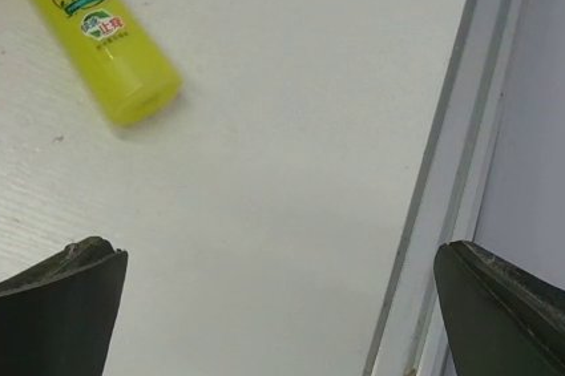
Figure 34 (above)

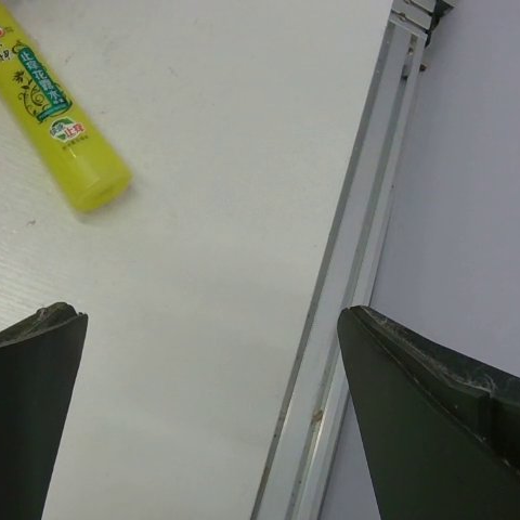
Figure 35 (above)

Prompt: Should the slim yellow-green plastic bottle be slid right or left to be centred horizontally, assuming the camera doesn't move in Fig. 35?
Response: right

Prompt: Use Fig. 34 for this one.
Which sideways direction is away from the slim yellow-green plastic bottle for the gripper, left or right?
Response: right

